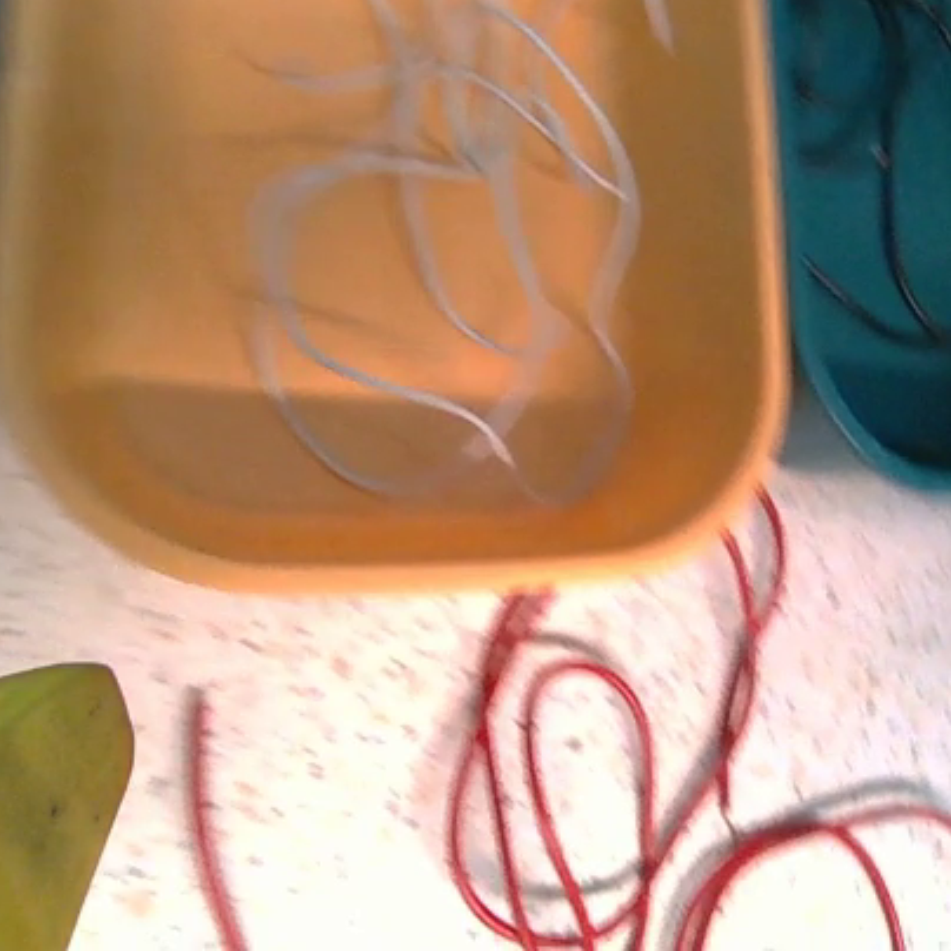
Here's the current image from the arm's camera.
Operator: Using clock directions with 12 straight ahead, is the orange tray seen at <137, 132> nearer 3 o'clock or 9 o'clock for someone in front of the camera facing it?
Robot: 3 o'clock
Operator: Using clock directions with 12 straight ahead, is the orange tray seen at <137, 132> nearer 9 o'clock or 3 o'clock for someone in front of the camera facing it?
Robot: 3 o'clock
